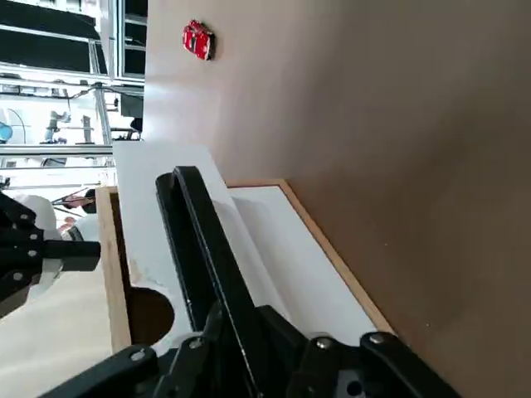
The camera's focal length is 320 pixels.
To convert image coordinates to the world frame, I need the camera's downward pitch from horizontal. about 28 deg
